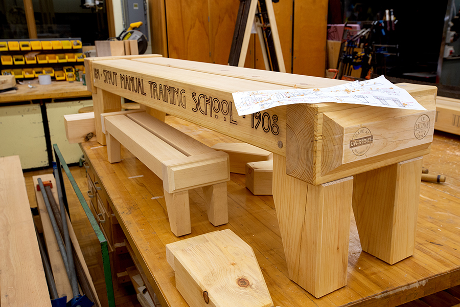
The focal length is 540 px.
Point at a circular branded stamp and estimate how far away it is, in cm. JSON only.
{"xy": [361, 141], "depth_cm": 126.4}
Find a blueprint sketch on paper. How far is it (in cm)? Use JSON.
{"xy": [328, 95], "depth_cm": 127.9}
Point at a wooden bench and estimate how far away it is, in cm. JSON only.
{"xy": [173, 164], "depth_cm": 163.7}
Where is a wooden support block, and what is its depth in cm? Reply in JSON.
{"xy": [314, 229], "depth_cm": 131.7}
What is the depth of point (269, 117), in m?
1.340
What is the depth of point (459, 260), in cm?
152.8
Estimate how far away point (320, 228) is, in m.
1.306
